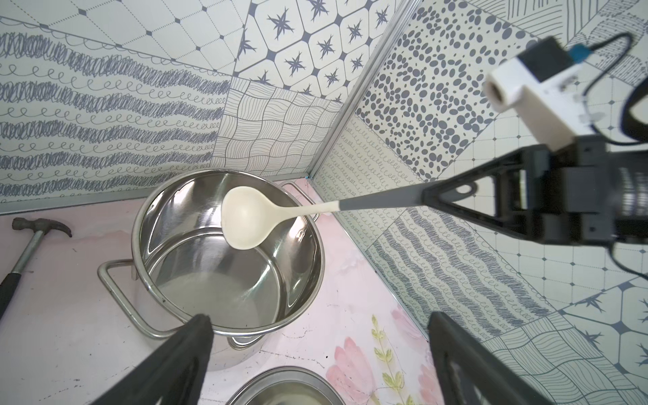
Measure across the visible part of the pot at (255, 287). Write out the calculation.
Physical size ≈ 22.8 cm
Edges: (144, 202), (284, 325)
Apparent size = √((284 − 144)² + (325 − 202)²) = 186 px
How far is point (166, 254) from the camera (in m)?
0.412
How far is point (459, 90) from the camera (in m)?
0.544
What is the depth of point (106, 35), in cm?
30.9
